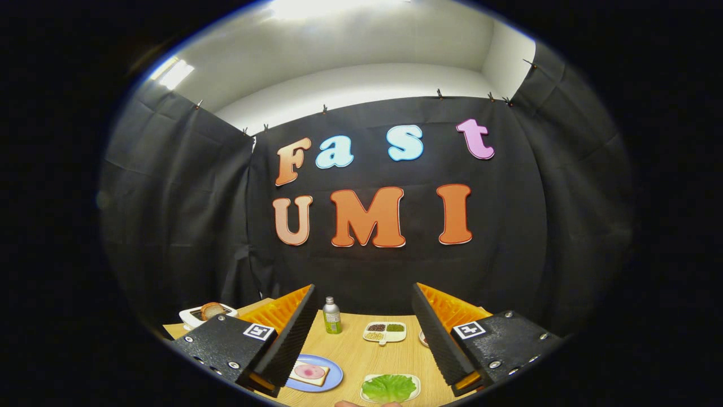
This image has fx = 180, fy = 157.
| point (487, 208) / the small metal bottle at (331, 316) distance | 0.851 m |
| point (487, 208) range from camera | 0.752 m |
| range to the small metal bottle at (331, 316) | 0.551 m |
